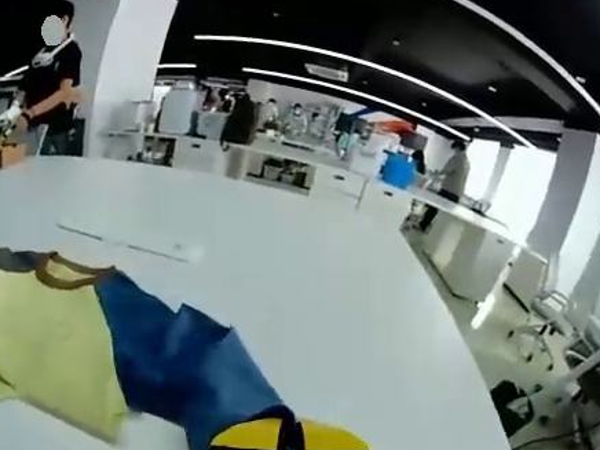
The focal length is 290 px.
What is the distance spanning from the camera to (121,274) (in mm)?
316

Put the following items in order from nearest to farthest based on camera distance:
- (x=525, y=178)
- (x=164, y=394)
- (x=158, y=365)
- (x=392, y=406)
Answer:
(x=164, y=394) < (x=158, y=365) < (x=392, y=406) < (x=525, y=178)

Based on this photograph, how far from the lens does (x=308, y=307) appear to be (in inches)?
14.66

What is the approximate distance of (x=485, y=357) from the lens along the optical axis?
1688 millimetres

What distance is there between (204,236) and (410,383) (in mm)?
404

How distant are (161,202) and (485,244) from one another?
2.606 meters

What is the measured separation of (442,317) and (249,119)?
208.6cm

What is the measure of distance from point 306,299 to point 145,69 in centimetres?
323.9

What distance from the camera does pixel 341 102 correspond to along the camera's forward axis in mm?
5992

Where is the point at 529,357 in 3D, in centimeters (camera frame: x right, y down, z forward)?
(210.4, 103.7, 182.2)

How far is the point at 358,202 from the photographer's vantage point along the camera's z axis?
2224 mm

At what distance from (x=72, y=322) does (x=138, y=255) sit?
0.174 meters

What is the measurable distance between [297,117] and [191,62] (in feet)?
8.523

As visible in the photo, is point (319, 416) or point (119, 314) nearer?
point (319, 416)

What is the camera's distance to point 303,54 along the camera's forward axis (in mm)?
5126

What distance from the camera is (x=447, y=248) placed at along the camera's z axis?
2.809 metres

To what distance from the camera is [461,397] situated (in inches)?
10.46

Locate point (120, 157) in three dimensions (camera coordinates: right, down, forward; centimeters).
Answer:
(-178.1, -77.4, 251.2)

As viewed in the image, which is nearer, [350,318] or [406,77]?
[350,318]

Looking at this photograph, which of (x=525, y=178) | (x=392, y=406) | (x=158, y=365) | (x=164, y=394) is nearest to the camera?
(x=164, y=394)

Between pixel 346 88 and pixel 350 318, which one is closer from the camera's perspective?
pixel 350 318

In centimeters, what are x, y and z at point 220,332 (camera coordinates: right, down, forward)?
(-7.9, 10.5, 26.7)

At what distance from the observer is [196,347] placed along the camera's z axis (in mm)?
239
